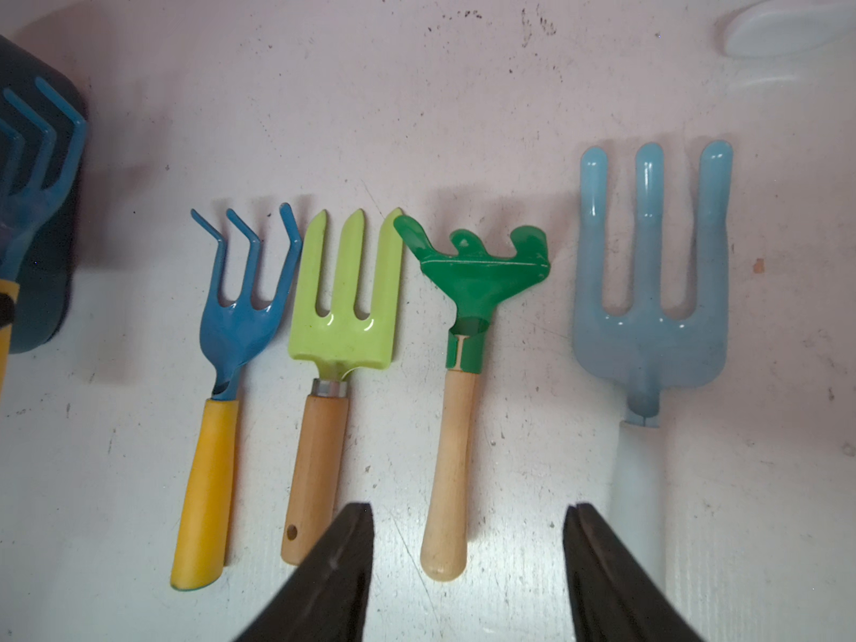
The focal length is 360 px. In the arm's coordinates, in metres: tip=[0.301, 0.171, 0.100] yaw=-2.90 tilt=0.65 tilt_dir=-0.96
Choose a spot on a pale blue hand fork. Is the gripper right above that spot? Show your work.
Pale blue hand fork: pixel (651, 351)
Spot straight below the gripper: (528, 454)
Offset right in the image ≈ 0.058 m
Offset up in the image ≈ 0.047 m
Image right, in the arm's axes = (cos(yaw), sin(yaw)) = (cos(-2.90), sin(-2.90)) = (-0.971, -0.239)
Image up, in the arm's axes = (-sin(yaw), cos(yaw)) = (0.239, -0.971)
Move = offset right * image right + offset up * image up = 0.058 * (-0.971, -0.239) + 0.047 * (0.239, -0.971) = (-0.045, -0.059) m
Target = tip + move = (0.301, 0.171) + (-0.045, -0.059) = (0.256, 0.112) m
Distance to move = sqrt((-0.045)^2 + (-0.059)^2) = 0.074 m
Lined up (within 0.02 m)? 0.074 >= 0.02, so no
